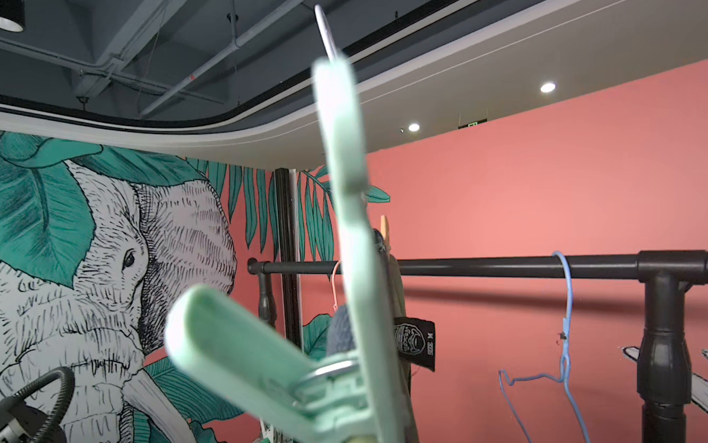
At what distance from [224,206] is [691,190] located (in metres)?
0.895

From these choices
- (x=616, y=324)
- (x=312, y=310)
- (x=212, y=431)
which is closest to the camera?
(x=616, y=324)

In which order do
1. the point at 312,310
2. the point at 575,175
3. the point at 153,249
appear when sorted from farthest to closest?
the point at 312,310, the point at 153,249, the point at 575,175

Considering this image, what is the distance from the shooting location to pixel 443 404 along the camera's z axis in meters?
0.729

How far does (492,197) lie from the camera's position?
2.265ft

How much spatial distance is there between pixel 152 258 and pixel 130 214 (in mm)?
91

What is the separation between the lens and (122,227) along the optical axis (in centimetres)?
72.3

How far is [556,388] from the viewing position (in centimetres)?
59.7

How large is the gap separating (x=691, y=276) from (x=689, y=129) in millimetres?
395

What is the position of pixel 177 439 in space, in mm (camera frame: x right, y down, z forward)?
(-391, 450, 759)

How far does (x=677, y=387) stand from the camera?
24.4 centimetres

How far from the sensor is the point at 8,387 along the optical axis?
579 mm

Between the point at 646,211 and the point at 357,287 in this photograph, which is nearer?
the point at 357,287

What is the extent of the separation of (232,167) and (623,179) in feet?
2.685

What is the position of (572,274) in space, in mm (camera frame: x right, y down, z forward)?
(188, 43, 299)

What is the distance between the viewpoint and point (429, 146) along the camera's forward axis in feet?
2.569

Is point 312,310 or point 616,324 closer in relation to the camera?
point 616,324

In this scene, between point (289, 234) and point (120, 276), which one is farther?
point (289, 234)

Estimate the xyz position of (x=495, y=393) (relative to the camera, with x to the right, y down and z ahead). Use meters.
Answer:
(0.277, 0.314, 0.661)

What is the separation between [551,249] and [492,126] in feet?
0.796

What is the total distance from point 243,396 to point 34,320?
766mm

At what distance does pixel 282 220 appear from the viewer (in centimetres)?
101.8

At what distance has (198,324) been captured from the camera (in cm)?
6.5
